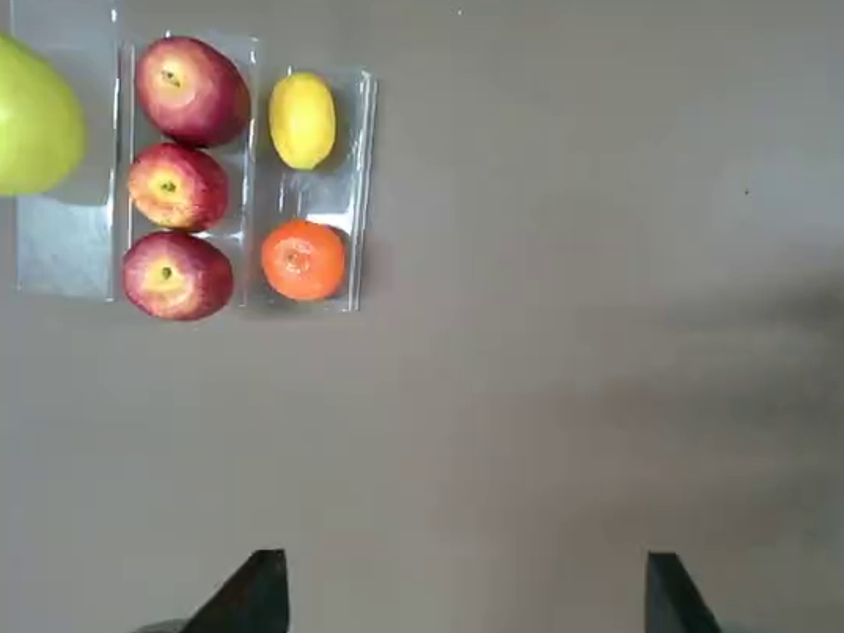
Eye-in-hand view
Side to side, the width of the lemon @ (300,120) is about 5.9 cm.
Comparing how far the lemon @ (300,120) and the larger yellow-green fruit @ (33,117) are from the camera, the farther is the lemon.
